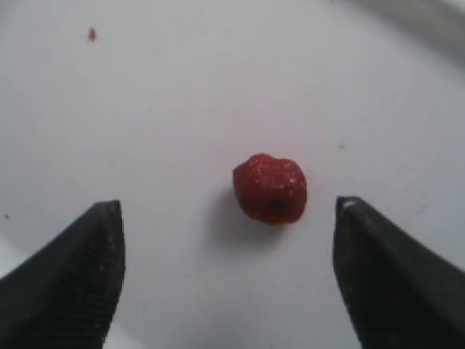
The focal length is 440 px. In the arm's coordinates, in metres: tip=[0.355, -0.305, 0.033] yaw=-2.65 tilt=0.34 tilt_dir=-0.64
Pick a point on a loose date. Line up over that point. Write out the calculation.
Loose date: at (270, 188)
Going straight down, the gripper lands at: (240, 204)
Error right in the image ≈ 0.010 m
Error up in the image ≈ 0.006 m
Image right, in the arm's axes = (cos(yaw), sin(yaw)) = (cos(-2.65), sin(-2.65)) = (-0.882, -0.472)
Image up, in the arm's axes = (-sin(yaw), cos(yaw)) = (0.472, -0.882)
Move = error right * image right + error up * image up = 0.010 * (-0.882, -0.472) + 0.006 * (0.472, -0.882) = (-0.006, -0.010) m
New position = tip + move = (0.355, -0.305) + (-0.006, -0.010) = (0.349, -0.315) m
Length of the move = sqrt((-0.006)^2 + (-0.010)^2) = 0.012 m
Lined up to begin with (within 0.02 m)? 0.012 < 0.02, so yes
